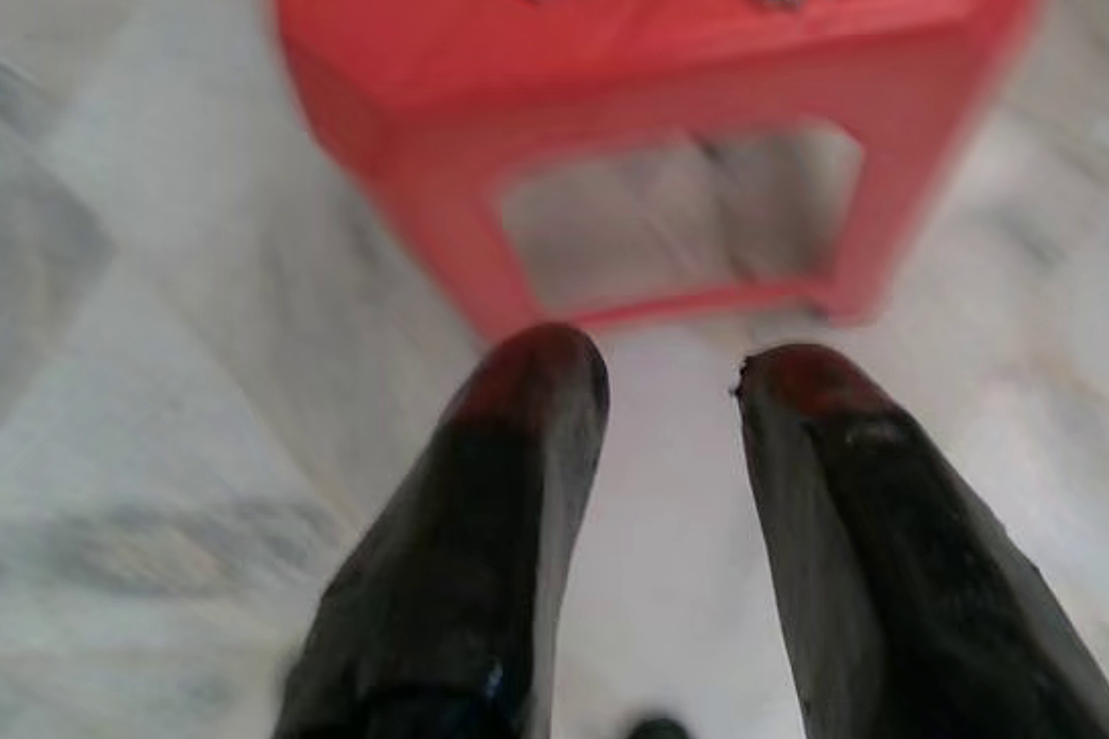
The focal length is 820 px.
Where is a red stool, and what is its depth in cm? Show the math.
Pixel: (444, 84)
Endpoints: (298, 88), (991, 88)
Span in the image = 991 − 298 = 693 px
Physical span ≈ 23.5 cm
Depth = focal length × physical span / span in the image = 820 × 23.5 / 693 = 27.8 cm
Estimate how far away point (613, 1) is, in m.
0.26
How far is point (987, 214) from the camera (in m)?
0.69
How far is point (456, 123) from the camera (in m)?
0.26
